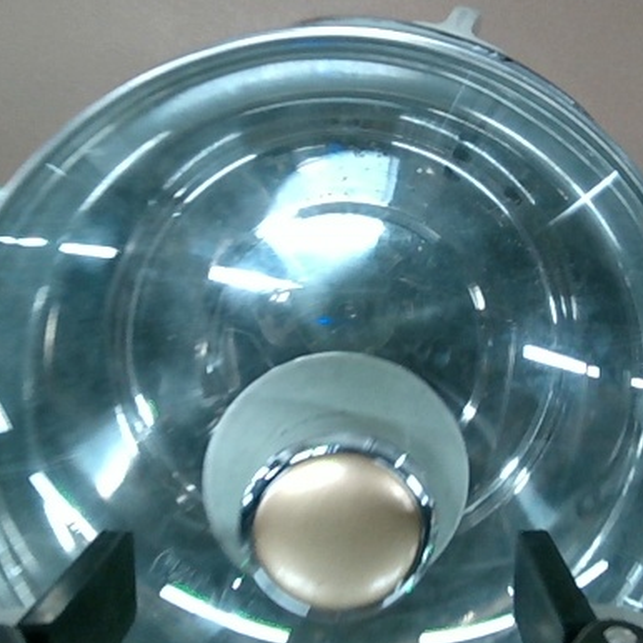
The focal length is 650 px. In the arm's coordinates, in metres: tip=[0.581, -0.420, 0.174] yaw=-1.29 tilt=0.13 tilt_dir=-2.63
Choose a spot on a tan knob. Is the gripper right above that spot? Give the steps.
Tan knob: at (337, 523)
Where the gripper would land: (326, 544)
Gap right in the picture ~ 0.004 m
Gap up in the picture ~ 0.018 m
Picture right, in the arm's axes = (cos(yaw), sin(yaw)) = (cos(-1.29), sin(-1.29)) = (0.277, -0.961)
Picture up, in the arm's axes = (-sin(yaw), cos(yaw)) = (0.961, 0.277)
Move = gap right * picture right + gap up * picture up = 0.004 * (0.277, -0.961) + 0.018 * (0.961, 0.277) = (0.018, 0.001) m
New position = tip + move = (0.581, -0.420) + (0.018, 0.001) = (0.599, -0.419) m
Length of the move = sqrt(0.018**2 + 0.001**2) = 0.018 m
Lined up (within 0.02 m)? 0.018 < 0.02, so yes
